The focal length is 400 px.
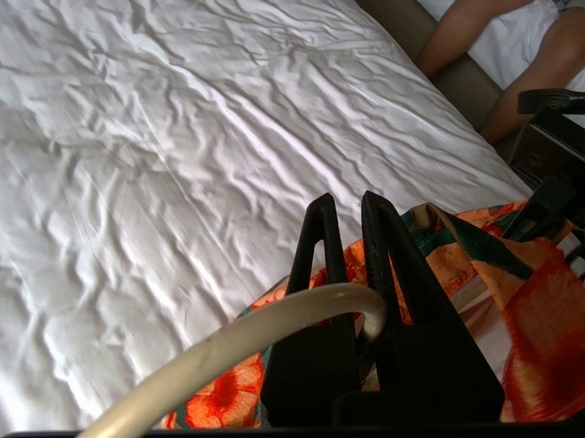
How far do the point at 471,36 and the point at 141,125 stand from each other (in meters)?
1.107

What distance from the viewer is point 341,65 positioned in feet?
2.557

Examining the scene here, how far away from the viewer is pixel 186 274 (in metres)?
0.543

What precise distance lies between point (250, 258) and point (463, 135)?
49.2 cm

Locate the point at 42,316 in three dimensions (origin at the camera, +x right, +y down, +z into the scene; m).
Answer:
(-0.300, 0.118, 0.486)

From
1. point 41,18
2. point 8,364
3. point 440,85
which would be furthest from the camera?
point 440,85

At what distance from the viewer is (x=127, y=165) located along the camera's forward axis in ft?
1.963

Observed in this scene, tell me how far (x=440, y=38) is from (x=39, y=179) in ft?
4.079

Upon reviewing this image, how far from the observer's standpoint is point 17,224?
0.529m

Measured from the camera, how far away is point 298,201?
625mm

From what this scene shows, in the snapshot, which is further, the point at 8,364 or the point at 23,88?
the point at 23,88

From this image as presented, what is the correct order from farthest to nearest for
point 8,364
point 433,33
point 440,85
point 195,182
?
point 440,85 → point 433,33 → point 195,182 → point 8,364

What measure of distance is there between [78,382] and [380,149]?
22.20 inches

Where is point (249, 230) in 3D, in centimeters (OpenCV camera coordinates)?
(-6.3, 1.8, 58.8)

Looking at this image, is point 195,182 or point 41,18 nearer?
point 195,182

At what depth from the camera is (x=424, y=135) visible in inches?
28.96

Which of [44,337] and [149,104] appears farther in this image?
[149,104]

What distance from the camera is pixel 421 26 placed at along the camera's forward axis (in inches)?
57.68

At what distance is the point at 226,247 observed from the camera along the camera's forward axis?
571 mm

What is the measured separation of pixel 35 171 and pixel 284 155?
35.7cm

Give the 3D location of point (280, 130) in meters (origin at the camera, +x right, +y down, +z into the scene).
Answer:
(-0.020, -0.150, 0.678)

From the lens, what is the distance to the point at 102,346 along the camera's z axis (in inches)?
19.06

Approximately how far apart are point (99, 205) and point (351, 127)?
43.0cm
